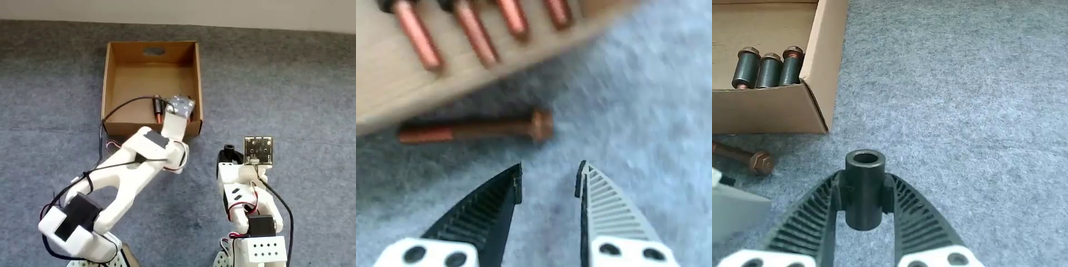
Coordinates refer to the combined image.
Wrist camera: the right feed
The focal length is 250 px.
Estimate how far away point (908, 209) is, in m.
0.10
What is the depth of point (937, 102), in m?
0.22
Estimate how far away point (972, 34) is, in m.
0.27
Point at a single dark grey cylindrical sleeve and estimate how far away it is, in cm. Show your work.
Location: (864, 167)
Edge pixels: (860, 230), (863, 150)
Apparent span = √((863 - 860)² + (230 - 150)²) = 80 px
True span ≈ 3.9 cm
Distance from the camera = focal length × true span / apparent span = 250 × 3.9 / 80 = 12.2 cm
